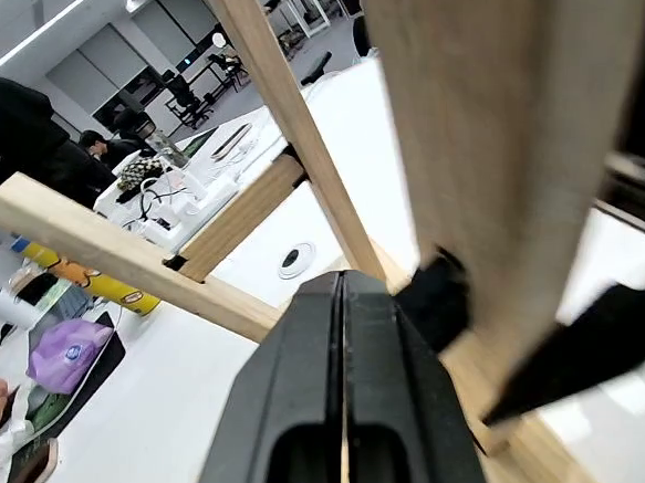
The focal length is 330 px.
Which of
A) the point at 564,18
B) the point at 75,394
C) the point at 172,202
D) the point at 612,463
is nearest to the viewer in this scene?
the point at 564,18

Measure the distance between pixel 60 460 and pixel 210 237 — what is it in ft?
1.533

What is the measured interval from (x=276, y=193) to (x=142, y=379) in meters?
0.386

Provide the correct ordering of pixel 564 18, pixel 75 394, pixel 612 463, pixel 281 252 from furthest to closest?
pixel 75 394 > pixel 281 252 > pixel 612 463 > pixel 564 18

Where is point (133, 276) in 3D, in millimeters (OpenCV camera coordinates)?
(-82, 16, 150)

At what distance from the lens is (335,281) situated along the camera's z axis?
0.282 ft

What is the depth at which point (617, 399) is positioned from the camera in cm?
15.0

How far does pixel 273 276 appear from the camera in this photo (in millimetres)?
405

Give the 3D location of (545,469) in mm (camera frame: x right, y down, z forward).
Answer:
(107, 109, 150)

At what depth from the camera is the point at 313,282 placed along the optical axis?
0.086 metres

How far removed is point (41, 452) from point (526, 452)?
59.5 centimetres

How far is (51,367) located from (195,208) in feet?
1.257

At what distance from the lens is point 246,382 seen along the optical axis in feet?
0.201

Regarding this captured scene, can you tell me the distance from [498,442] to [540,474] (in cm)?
2.1

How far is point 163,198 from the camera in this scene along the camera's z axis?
826mm

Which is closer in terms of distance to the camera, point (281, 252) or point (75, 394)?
point (281, 252)

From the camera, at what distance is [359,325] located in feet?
0.221

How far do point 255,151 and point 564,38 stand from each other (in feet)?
2.667

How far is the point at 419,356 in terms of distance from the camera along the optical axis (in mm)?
62

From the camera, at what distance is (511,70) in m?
0.058

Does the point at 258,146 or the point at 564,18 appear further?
the point at 258,146

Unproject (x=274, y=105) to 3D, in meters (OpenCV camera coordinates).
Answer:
(-0.023, -0.066, 0.168)

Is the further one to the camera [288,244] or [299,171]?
[288,244]
